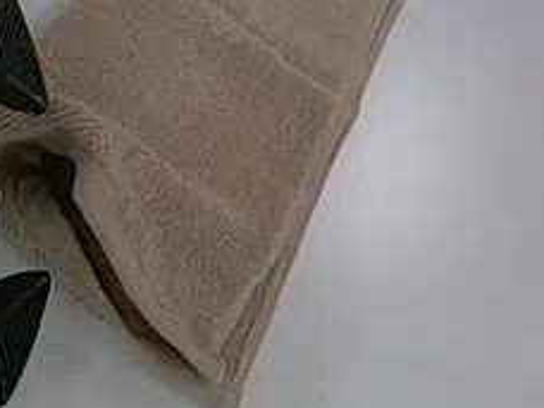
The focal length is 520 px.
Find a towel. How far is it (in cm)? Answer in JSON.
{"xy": [151, 184], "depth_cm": 24.3}
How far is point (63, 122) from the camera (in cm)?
18.9
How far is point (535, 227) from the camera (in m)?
0.385
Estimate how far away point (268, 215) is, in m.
0.269
